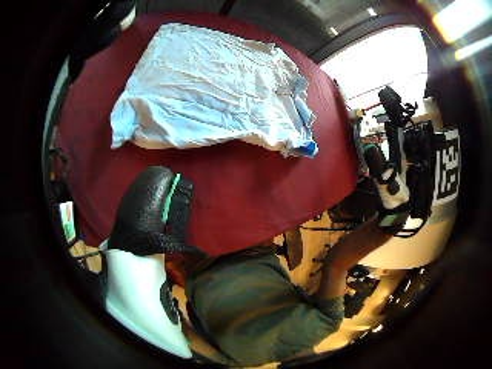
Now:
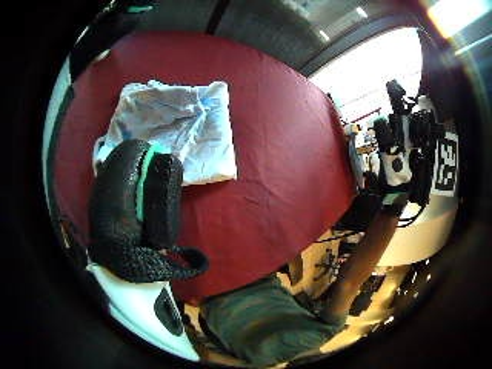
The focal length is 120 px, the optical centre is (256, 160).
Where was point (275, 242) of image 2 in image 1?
[277, 199]
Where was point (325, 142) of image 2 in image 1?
[328, 115]
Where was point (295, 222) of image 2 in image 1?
[299, 182]
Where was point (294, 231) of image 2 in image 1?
[298, 193]
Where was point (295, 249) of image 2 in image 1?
[299, 217]
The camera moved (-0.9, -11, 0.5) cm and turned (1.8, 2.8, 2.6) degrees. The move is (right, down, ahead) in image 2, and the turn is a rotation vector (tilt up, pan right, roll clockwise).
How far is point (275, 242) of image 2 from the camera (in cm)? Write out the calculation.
Match in image 1: (277, 199)
Lens distortion: too large to triangulate
Depth ≈ 25.7 cm
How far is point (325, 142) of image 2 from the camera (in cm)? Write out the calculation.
Match in image 1: (328, 115)
Lens distortion: too large to triangulate
Depth ≈ 43.4 cm
